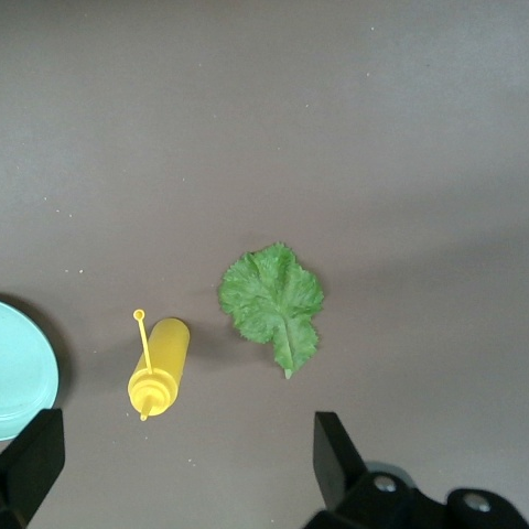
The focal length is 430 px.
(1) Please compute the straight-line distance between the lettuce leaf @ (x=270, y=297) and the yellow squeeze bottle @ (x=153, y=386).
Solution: Around 7.4 inches.
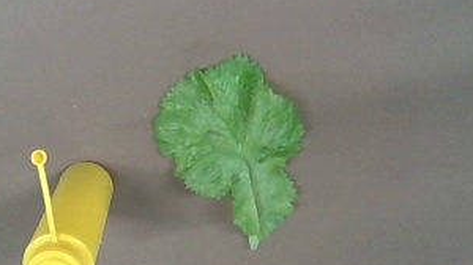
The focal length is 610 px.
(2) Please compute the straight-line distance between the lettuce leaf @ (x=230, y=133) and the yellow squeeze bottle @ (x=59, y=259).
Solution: Around 7.4 inches.
